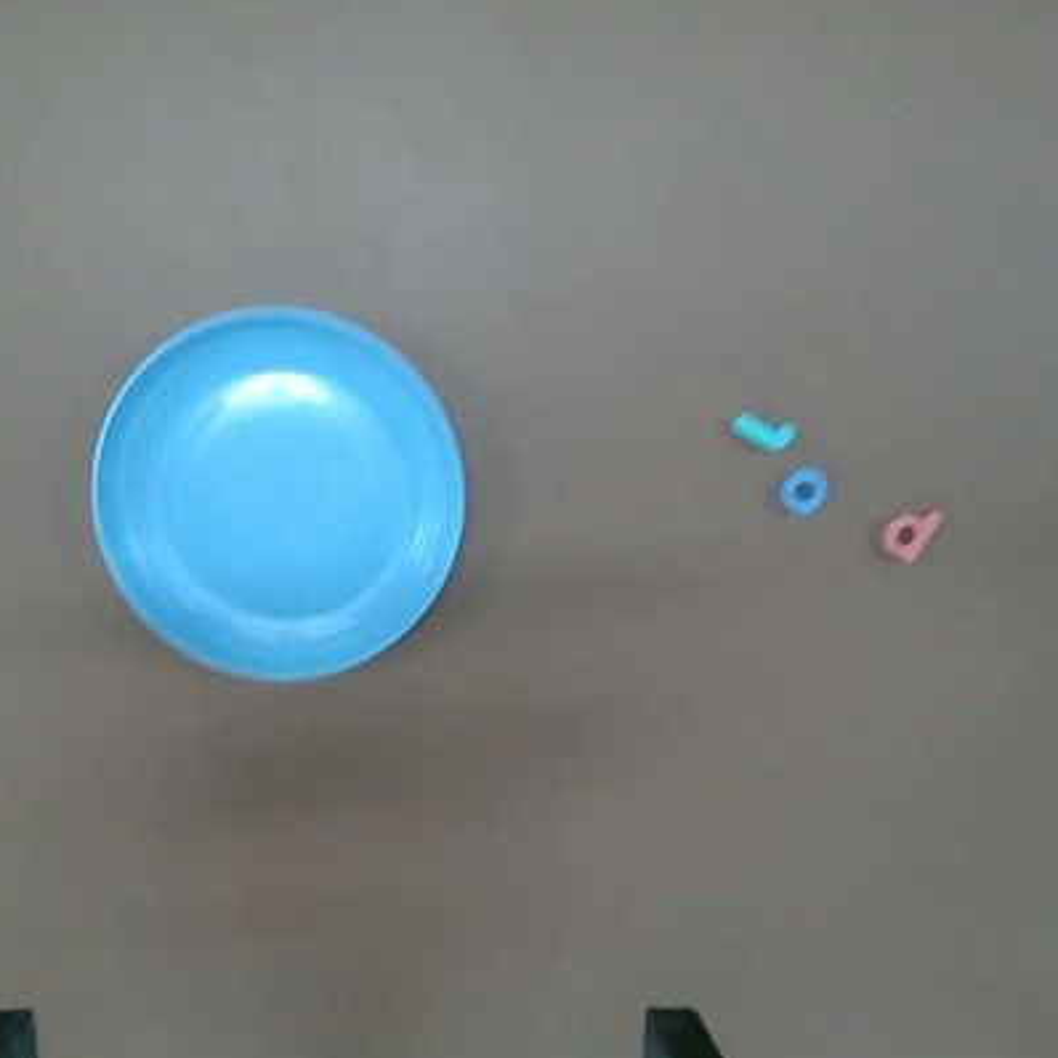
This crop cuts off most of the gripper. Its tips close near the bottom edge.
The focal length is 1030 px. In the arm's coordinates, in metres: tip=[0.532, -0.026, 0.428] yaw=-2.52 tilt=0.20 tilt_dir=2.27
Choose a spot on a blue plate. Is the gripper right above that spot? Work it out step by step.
Blue plate: pixel (280, 482)
Spot straight below the gripper: (377, 536)
Offset right in the image: about -0.052 m
Offset up in the image: about 0.031 m
Image right, in the arm's axes = (cos(yaw), sin(yaw)) = (cos(-2.52), sin(-2.52)) = (-0.813, -0.582)
Image up, in the arm's axes = (-sin(yaw), cos(yaw)) = (0.582, -0.813)
Move = offset right * image right + offset up * image up = -0.052 * (-0.813, -0.582) + 0.031 * (0.582, -0.813) = (0.060, 0.005) m
Target = tip + move = (0.532, -0.026) + (0.060, 0.005) = (0.592, -0.021) m
Distance to move = sqrt(0.060^2 + 0.005^2) = 0.060 m
Lined up (within 0.02 m)? 0.060 >= 0.02, so no
